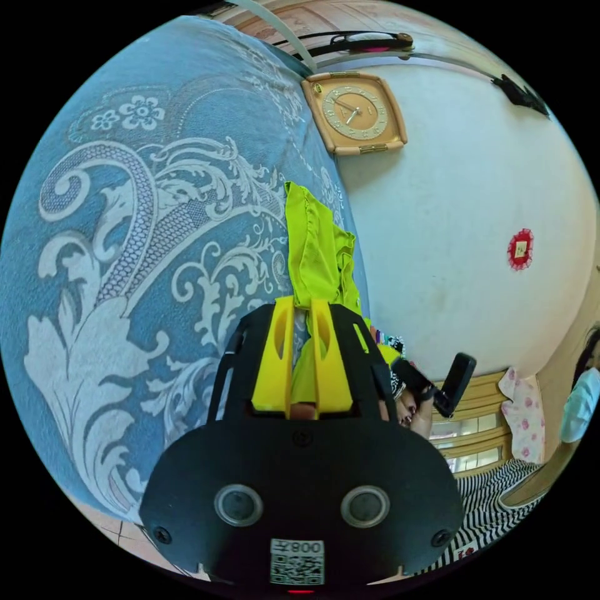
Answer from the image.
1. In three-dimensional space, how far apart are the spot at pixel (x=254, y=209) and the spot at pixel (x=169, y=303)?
About 15.3 cm.
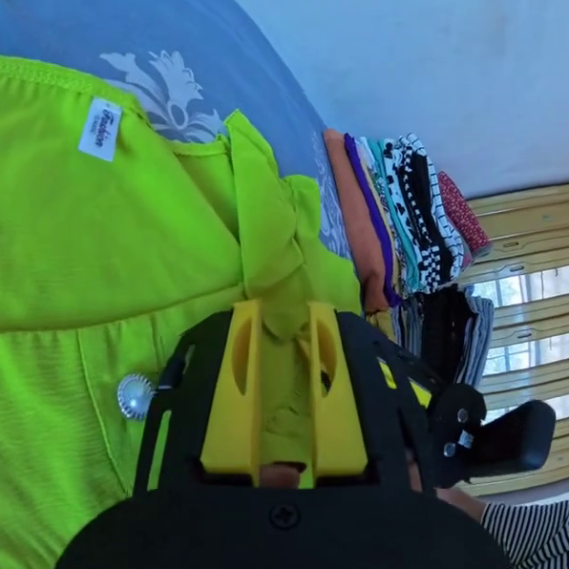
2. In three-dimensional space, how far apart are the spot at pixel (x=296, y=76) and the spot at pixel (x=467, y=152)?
About 96.9 cm.
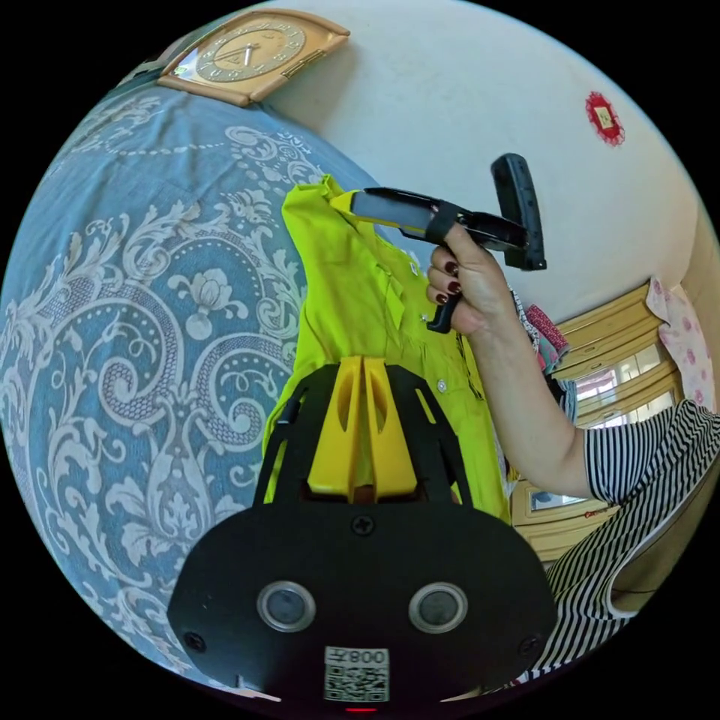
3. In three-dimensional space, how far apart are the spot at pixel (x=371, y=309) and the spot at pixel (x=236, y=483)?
About 27.5 cm.
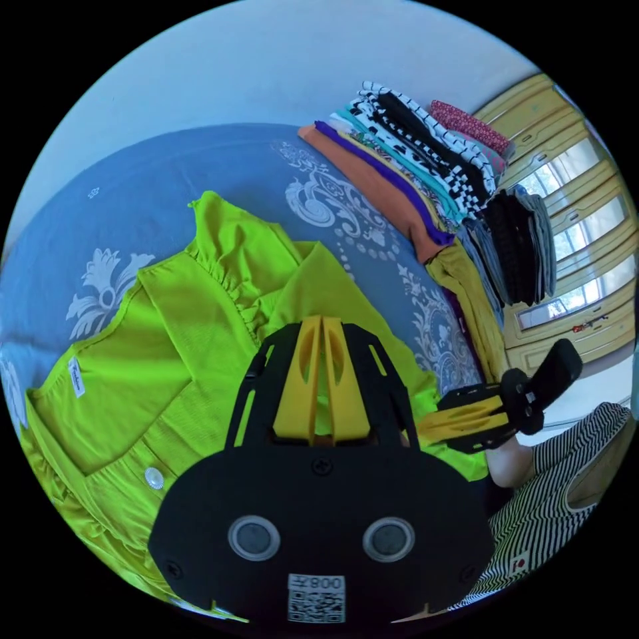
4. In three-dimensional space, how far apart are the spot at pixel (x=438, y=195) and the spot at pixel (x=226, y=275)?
About 47.6 cm.
